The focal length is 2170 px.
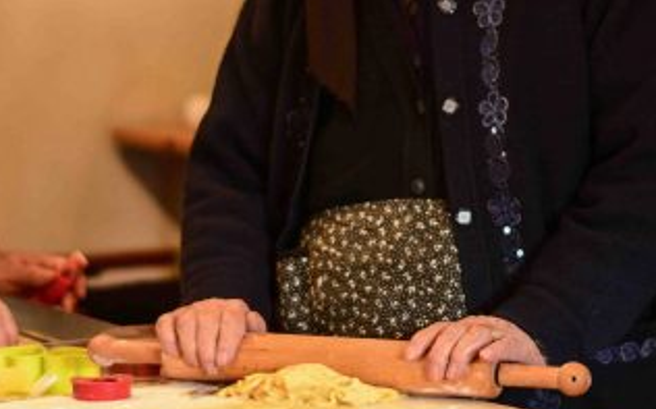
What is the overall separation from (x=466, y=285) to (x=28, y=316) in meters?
0.66

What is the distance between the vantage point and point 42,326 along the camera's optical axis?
2981 mm

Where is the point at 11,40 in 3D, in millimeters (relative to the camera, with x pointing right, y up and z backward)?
(-928, 481, -6338)

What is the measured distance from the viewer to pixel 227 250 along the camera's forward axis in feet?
9.47

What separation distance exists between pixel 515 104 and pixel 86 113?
3.86 m

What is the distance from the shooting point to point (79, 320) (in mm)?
2989

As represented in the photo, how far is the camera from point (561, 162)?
2803 millimetres

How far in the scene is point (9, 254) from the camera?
3.54 meters

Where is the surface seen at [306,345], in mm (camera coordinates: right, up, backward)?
(-26, -169, -2598)

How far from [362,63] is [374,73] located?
22mm

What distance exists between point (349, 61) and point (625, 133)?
14.5 inches

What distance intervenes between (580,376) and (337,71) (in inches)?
26.5

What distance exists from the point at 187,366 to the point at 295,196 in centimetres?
35

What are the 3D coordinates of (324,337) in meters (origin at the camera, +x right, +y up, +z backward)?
(0.00, -0.16, -2.63)

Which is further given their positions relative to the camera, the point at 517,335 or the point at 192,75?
the point at 192,75

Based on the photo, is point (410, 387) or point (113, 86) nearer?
point (410, 387)

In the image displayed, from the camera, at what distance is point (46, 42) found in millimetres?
6407

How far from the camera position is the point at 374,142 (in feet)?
9.34

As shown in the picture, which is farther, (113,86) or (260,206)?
(113,86)

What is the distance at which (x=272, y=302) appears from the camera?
290cm

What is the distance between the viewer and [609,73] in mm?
2789
